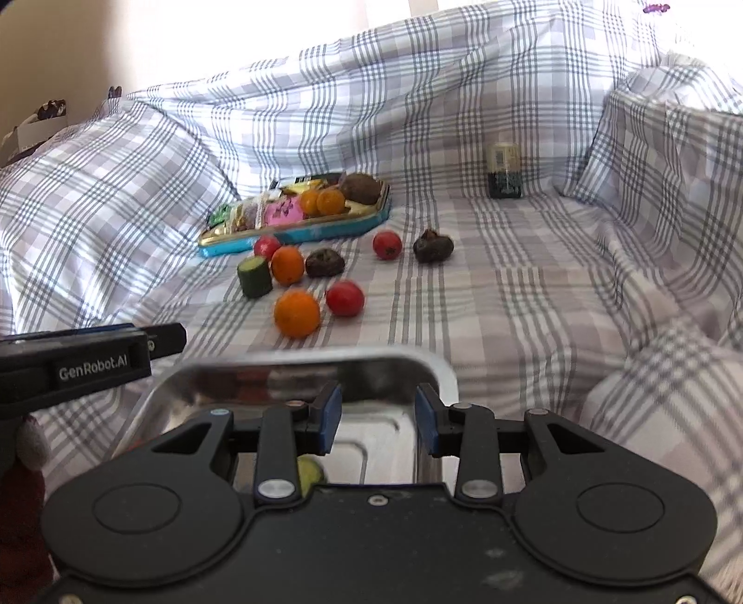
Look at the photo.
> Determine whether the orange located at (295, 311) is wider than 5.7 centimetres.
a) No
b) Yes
a) No
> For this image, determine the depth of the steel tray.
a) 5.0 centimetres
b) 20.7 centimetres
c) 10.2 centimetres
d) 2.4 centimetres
b) 20.7 centimetres
